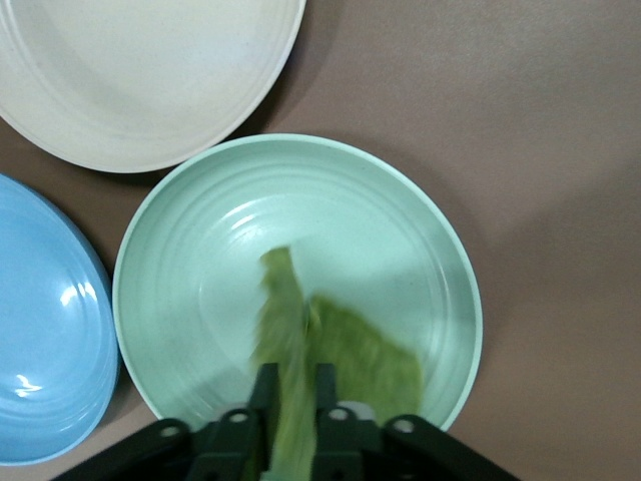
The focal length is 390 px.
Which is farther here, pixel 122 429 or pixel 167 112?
pixel 122 429

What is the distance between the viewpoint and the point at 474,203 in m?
0.20

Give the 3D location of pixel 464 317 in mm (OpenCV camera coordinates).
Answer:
(69, 37, 188)

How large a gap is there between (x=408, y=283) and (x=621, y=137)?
0.12m

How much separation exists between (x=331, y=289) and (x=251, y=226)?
0.06 meters

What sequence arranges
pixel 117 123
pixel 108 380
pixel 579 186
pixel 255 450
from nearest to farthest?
pixel 255 450
pixel 579 186
pixel 117 123
pixel 108 380

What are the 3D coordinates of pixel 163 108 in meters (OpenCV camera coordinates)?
(-0.087, -0.073, 0.212)

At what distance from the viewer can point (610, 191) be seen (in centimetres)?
19.0

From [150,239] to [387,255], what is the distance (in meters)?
0.13

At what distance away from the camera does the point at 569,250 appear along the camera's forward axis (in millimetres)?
198

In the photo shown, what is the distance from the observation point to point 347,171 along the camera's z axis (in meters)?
0.19

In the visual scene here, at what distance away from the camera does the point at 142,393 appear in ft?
0.72

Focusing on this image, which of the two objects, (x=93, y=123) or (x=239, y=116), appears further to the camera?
(x=93, y=123)

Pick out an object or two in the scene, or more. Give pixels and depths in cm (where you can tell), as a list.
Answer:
- mint plate [190, 271]: 22.3 cm
- lettuce [321, 356]

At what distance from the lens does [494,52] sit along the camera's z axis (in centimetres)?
18.7

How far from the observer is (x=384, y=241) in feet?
0.64

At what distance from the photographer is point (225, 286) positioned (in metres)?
0.22

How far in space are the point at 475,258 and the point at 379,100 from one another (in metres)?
0.10
